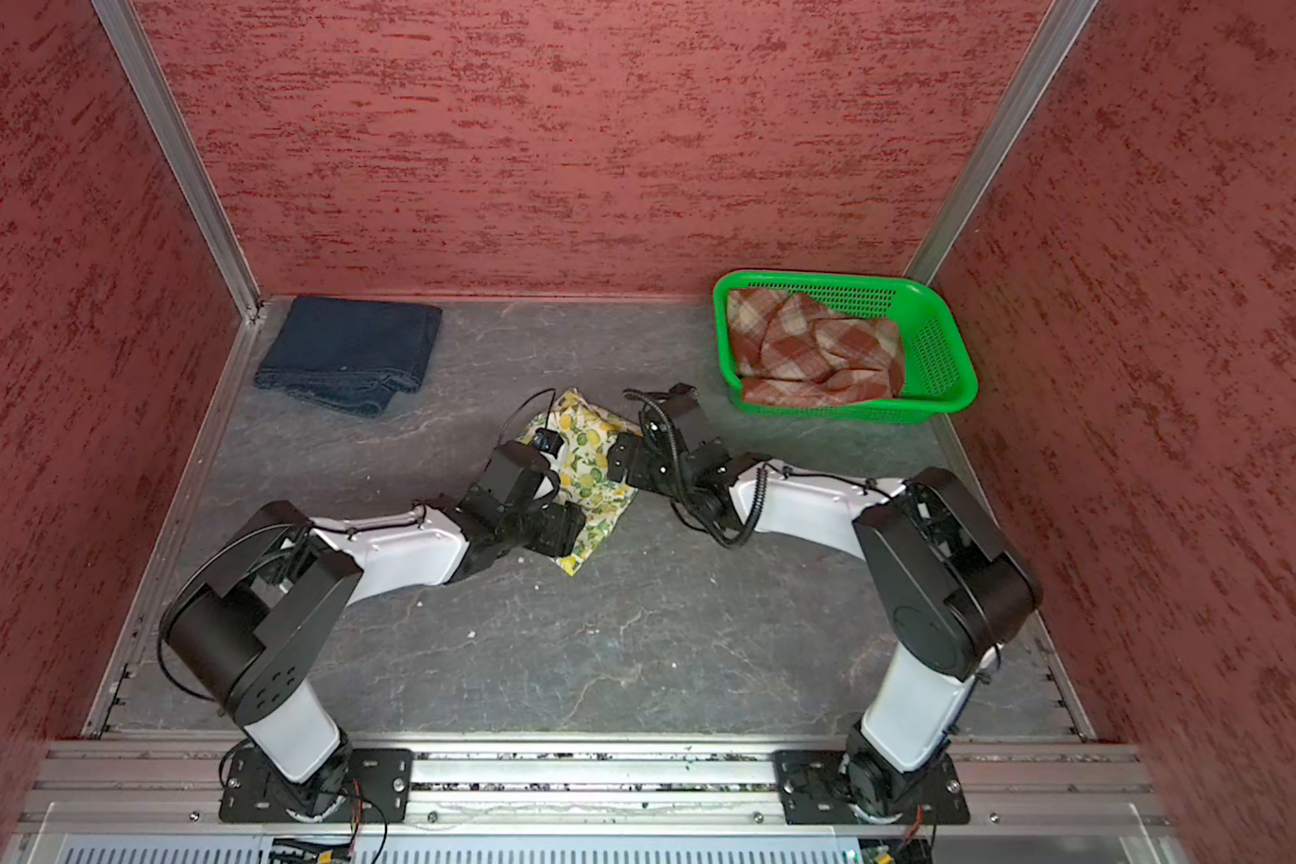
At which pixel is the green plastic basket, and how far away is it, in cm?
(938, 371), 108.6 cm
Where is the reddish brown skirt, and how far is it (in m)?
(786, 350), 1.112 m
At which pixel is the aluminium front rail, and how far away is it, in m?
(95, 776), 1.348 m
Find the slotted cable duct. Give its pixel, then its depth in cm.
(79, 860), 71.2 cm
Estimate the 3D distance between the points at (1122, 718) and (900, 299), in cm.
64.1
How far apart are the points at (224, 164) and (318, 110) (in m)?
0.19
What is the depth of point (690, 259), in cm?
120.0
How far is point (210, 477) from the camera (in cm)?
102.4
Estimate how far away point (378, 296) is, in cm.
123.8
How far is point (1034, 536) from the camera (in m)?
0.95
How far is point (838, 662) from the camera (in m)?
0.85
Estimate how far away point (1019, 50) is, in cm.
92.9
